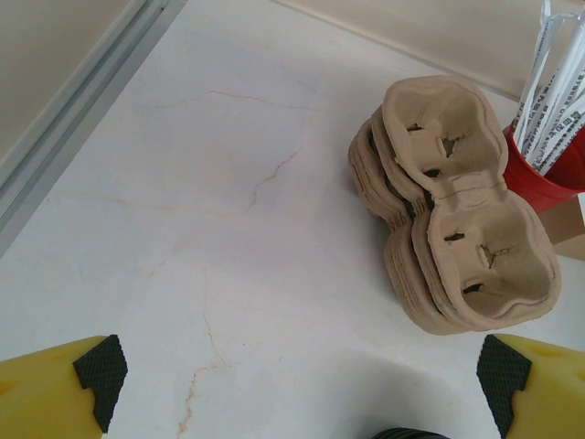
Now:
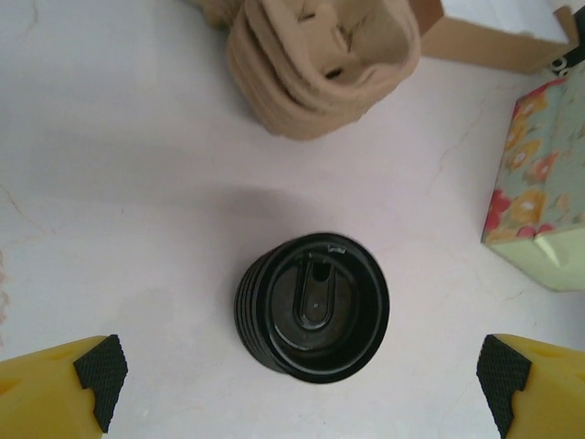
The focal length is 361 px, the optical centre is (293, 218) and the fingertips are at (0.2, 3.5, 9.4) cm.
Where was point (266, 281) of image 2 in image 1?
out of view
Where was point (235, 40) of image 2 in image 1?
[396, 249]
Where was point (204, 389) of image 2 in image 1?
out of view
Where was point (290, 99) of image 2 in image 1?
[436, 311]
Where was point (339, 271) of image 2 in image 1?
out of view
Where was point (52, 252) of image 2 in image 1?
[226, 383]
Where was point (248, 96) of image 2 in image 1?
[397, 290]
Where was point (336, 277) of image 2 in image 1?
out of view
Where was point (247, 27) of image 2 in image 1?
[410, 247]
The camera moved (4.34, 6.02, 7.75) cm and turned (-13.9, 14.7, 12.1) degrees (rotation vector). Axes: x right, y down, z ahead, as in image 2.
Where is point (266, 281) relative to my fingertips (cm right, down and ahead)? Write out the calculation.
Same point in image 1: out of view, so can't triangulate
Estimated depth ~ 21.5 cm
Right of the camera = (x - centre x) * depth / focal length = (266 - 293) * 21.5 / 361 = -1.6 cm
Down from the camera = (y - centre y) * depth / focal length = (281 - 218) * 21.5 / 361 = 3.8 cm
From the fingertips = (right, down, depth) - fingertips = (-1.6, 3.8, 21.5) - (0.2, 3.5, 9.4) = (-1.8, 0.3, 12.1) cm
Between the fingers? no
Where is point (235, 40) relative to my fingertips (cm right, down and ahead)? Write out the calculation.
Same point in image 1: (396, 249)
Lens distortion: small
Corrected for the turn = (396, 249) rotated by (13.9, -14.7, -12.1) degrees = (297, 149)
Disparity in y = 149 - 40 = 109 px
Pixels from centre = 149 - 218 = -69 px
Depth = (focal length * move down - pixels from centre * move ahead) / disparity = (361 * 6.02 - (-69) * 7.75) / 109 = (2173.22 - (-534.75)) / 109 = 2707.97 / 109 = 24.8 cm
Right of the camera ~ -4.0 cm
Down from the camera ~ -12.4 cm
From the fingertips = (right, down, depth) - fingertips = (-4.0, -12.4, 24.8) - (0.2, 3.5, 9.4) = (-4.2, -15.9, 15.4) cm
Between the fingers? no
